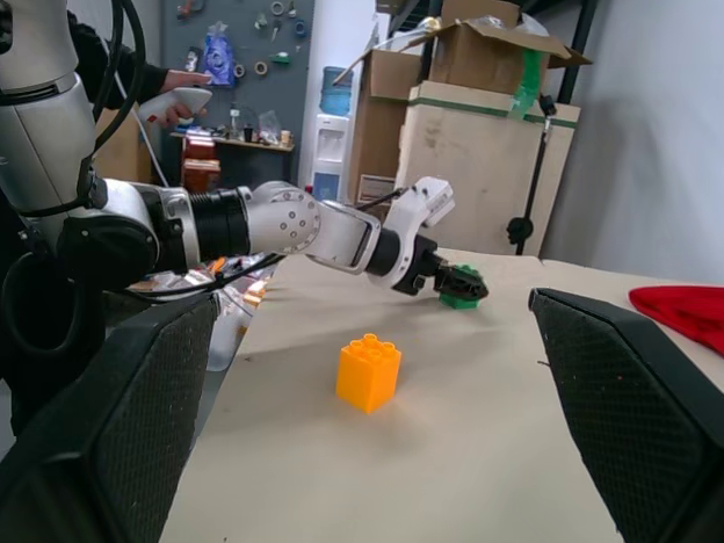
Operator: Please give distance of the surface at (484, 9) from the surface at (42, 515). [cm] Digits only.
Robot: 128.4
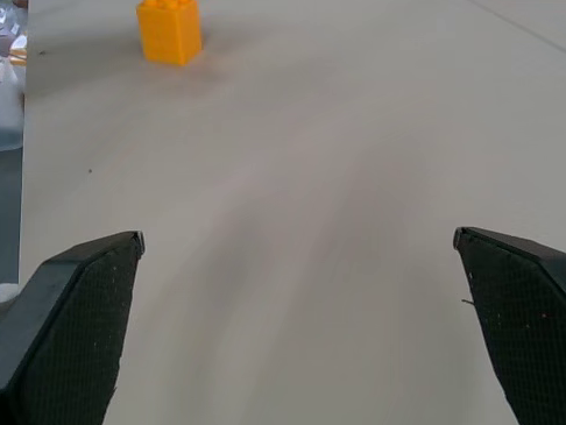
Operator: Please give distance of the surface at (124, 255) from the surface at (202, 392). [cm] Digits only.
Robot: 8.8
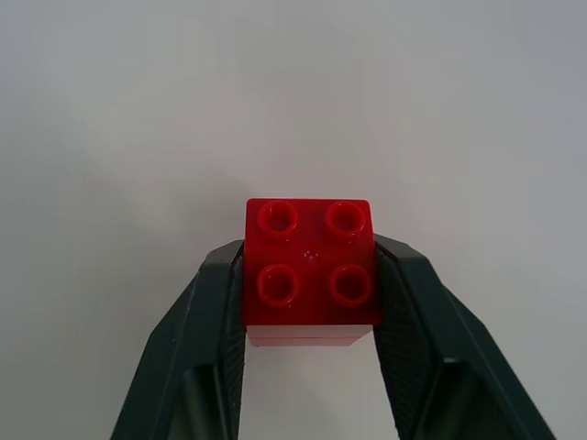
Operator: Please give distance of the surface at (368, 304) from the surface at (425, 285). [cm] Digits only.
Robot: 1.6
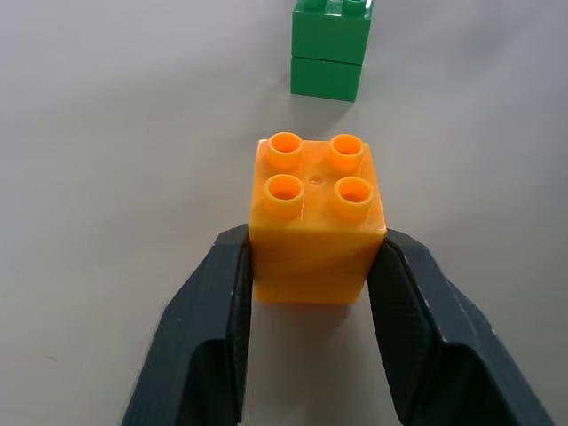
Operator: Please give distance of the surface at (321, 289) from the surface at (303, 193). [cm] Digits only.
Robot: 3.4
